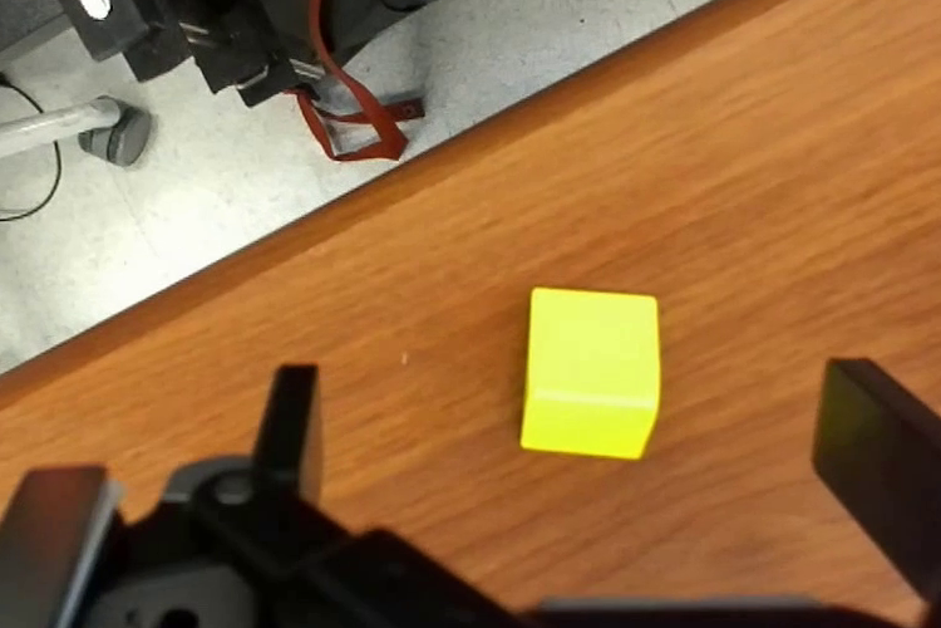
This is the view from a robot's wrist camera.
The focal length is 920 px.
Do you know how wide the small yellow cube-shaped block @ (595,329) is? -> 2.9 centimeters
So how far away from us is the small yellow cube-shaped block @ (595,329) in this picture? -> 21.2 centimeters
